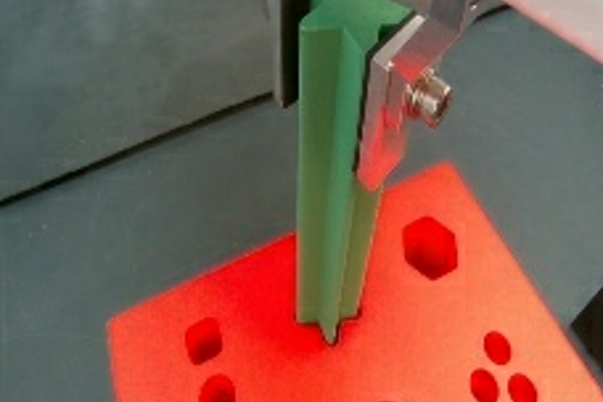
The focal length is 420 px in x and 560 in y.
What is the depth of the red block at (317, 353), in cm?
22.6
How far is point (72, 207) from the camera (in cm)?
32.4
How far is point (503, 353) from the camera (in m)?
0.228
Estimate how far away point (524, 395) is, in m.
0.219
